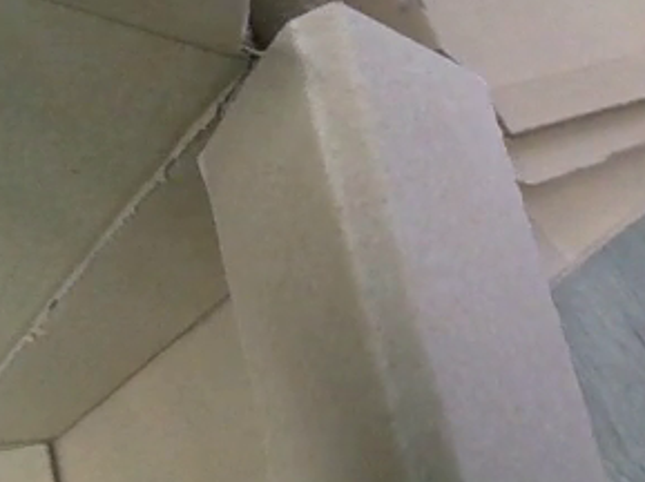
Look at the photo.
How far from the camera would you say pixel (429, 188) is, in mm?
I'd say 91 mm.

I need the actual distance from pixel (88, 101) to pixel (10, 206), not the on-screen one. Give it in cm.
They're about 3.0 cm apart.

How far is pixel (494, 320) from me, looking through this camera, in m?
0.089 m or so.

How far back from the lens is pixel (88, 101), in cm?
It's 10.9 cm away.

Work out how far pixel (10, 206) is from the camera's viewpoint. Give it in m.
0.132 m, roughly.

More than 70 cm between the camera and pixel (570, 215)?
No.

